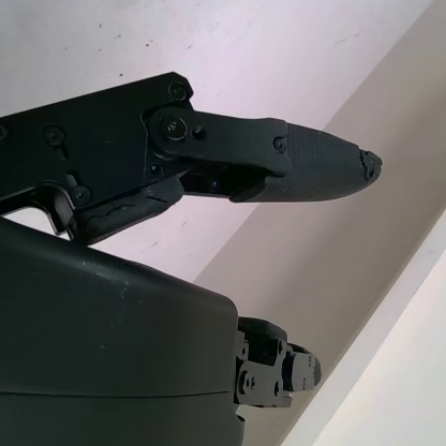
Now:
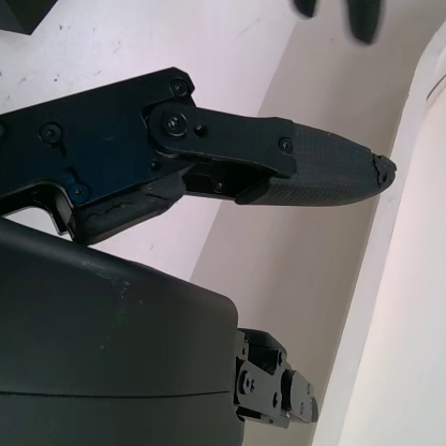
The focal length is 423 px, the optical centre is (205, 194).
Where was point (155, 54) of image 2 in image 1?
[247, 42]
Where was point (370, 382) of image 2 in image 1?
[352, 420]
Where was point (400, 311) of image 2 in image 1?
[404, 363]
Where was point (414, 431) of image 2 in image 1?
out of view
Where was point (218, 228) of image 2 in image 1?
[251, 225]
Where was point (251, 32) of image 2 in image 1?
[345, 44]
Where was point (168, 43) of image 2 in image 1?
[263, 35]
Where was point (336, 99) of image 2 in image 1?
[408, 133]
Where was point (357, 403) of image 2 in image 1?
[332, 436]
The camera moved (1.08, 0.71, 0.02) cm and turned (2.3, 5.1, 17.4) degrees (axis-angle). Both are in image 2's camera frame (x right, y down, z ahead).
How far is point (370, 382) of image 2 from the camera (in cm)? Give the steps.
In image 1: (352, 420)
Lens distortion: small
Corrected for the turn = (352, 420) rotated by (-2.3, -5.1, -17.4) degrees = (376, 386)
Shift in x = 376 − 370 = 6 px, too small to triangulate
Depth by eye ≈ 70.4 cm
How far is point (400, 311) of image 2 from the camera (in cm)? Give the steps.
In image 1: (404, 363)
Lens distortion: small
Corrected for the turn = (404, 363) rotated by (-2.3, -5.1, -17.4) degrees = (405, 315)
Shift in x = 405 − 400 = 5 px, too small to triangulate
Depth by eye ≈ 72.7 cm
